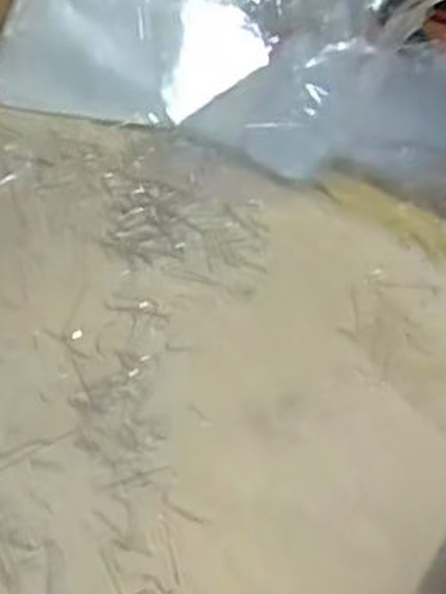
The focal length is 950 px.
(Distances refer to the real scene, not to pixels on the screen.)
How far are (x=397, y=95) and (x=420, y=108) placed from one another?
0.016m

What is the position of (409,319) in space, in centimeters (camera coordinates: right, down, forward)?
(9.4, 1.1, 47.7)

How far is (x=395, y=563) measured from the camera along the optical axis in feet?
1.323

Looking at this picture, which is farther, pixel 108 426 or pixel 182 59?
pixel 182 59

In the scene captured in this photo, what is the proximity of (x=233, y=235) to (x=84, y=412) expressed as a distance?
0.123m

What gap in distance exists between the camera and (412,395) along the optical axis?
45.7cm

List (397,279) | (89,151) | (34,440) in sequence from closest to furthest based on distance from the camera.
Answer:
(34,440) < (397,279) < (89,151)

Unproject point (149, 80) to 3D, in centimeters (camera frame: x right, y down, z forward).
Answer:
(-4.3, -12.8, 55.5)

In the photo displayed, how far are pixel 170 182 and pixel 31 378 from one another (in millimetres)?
135

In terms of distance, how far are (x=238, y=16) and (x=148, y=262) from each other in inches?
6.71

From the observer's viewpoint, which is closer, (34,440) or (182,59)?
(34,440)

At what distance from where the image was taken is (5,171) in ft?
1.747

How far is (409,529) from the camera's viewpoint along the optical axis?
1.345 ft

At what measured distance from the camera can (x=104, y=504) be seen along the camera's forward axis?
1.394 ft

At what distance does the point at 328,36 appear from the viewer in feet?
1.885

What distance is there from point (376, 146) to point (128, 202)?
0.144 metres

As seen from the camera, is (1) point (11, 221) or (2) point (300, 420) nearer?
(2) point (300, 420)

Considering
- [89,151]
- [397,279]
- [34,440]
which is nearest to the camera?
[34,440]

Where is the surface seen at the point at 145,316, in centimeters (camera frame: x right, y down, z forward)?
(-3.9, 0.9, 48.0)

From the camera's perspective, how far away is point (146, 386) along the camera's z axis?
0.456m

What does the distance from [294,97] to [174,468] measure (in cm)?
21.8

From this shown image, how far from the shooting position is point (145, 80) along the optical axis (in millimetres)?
554

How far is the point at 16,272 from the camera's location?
0.500 meters
